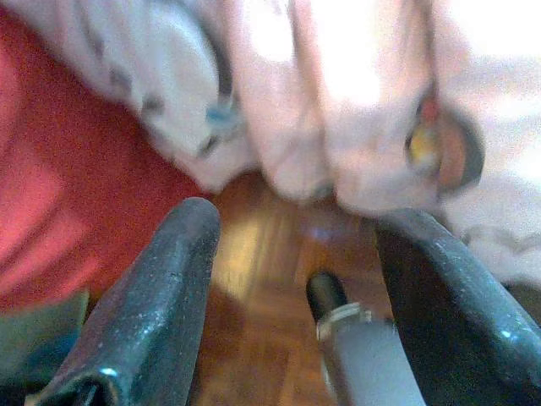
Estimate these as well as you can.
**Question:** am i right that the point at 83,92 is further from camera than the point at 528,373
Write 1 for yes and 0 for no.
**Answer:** 1

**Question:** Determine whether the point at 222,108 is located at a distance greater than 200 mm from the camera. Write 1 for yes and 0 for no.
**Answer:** 1

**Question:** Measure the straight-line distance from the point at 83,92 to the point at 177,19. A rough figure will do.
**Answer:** Straight line: 137 mm.

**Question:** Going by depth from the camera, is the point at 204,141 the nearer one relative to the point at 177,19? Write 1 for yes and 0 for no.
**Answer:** 0

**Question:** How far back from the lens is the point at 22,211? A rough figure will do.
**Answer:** Around 276 mm.

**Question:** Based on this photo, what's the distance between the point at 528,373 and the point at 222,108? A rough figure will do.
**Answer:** The distance is about 272 mm.

